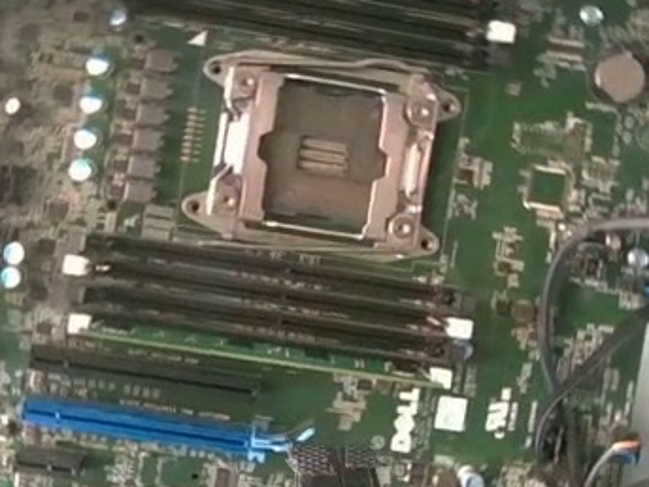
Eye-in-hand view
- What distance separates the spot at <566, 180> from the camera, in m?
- 0.305 meters
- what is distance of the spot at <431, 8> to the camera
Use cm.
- 29.3 centimeters
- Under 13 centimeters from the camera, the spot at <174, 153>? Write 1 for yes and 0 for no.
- 0
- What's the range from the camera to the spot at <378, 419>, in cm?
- 30.6 centimeters
